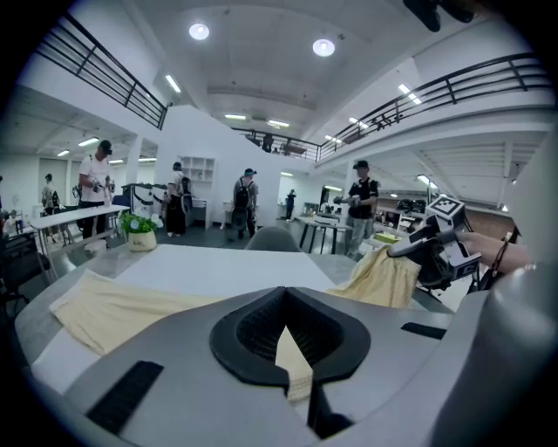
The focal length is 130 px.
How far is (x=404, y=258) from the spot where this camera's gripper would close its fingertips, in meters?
0.26

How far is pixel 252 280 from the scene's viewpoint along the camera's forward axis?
1.325ft

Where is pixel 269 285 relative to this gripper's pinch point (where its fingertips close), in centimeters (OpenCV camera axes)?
(-5.0, 14.7, 28.5)

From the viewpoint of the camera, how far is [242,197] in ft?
8.41

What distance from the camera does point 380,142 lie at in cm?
222.5

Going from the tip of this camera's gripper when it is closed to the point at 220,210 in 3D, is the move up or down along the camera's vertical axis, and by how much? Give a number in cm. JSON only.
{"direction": "up", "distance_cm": 38.1}

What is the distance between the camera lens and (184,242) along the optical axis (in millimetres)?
2216

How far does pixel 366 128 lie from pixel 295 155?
3282 mm

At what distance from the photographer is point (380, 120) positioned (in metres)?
2.39

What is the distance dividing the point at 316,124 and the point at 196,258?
787.3cm

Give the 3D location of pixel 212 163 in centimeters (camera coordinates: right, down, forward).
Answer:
(-195.7, -162.1, 322.7)

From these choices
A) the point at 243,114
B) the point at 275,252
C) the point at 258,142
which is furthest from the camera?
the point at 243,114

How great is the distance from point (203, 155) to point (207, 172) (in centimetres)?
50.9

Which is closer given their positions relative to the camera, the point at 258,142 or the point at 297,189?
the point at 258,142

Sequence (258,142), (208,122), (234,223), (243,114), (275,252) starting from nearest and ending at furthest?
(275,252), (234,223), (208,122), (258,142), (243,114)

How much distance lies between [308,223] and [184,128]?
14.327ft

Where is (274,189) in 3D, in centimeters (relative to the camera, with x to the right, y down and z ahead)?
(-26.7, -100.3, 390.4)

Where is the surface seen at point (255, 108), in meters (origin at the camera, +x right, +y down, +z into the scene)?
(-1.550, -6.280, 5.894)

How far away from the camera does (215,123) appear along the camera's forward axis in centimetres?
306.5

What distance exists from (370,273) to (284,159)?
18.891 ft

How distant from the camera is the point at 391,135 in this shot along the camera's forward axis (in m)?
1.89

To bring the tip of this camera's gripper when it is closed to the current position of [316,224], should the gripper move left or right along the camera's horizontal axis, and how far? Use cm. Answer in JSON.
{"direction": "right", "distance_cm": 45.2}

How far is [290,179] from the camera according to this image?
6404 mm

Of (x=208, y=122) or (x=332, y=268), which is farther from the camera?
(x=208, y=122)

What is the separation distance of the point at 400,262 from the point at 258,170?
154.96 inches

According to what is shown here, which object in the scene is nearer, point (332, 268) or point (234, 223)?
point (332, 268)

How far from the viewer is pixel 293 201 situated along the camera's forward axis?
6.20m
